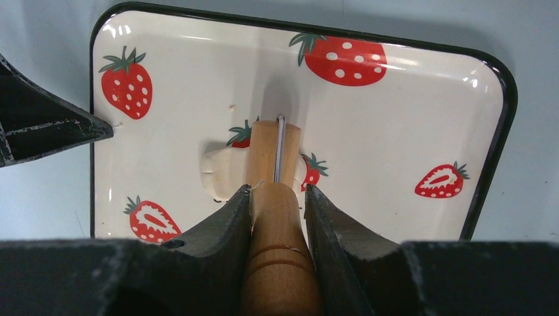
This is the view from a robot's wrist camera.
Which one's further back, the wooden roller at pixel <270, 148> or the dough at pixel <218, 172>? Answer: dough
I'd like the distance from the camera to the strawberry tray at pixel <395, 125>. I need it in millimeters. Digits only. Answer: 242
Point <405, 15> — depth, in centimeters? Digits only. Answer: 22.4
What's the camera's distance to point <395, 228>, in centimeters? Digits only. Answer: 26.2
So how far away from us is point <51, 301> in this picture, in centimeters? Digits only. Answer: 3.1
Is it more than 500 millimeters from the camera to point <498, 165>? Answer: No
